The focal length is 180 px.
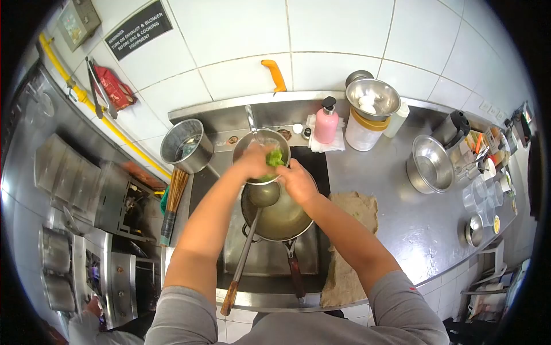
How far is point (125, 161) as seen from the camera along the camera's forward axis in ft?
3.395

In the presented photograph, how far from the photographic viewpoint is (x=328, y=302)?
421 mm

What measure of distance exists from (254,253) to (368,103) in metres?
0.845

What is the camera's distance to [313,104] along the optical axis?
583 millimetres

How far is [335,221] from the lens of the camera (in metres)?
0.377

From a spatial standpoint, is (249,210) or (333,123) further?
(249,210)

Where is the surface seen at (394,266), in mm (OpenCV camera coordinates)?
(246, 184, 257)

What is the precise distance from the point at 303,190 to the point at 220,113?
44.6 cm

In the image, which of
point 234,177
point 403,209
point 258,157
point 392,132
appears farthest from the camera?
point 392,132

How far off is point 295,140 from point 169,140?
522mm

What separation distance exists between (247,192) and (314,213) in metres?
0.326

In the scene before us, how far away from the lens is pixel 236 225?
2.980 ft

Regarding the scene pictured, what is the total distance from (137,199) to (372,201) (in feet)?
6.400

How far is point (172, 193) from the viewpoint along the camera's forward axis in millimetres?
600

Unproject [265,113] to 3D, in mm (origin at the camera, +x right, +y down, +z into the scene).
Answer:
(-25, -230, 641)

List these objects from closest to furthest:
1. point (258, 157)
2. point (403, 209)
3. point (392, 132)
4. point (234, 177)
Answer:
point (234, 177) → point (258, 157) → point (403, 209) → point (392, 132)

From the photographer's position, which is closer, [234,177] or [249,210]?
[234,177]

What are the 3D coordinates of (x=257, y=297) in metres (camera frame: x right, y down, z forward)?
(-0.048, 0.397, 0.475)

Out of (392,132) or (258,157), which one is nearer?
(258,157)

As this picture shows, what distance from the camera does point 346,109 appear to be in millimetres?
582

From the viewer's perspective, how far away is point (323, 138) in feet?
2.017

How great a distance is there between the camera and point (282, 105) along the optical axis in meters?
0.602

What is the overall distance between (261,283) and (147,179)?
1339mm
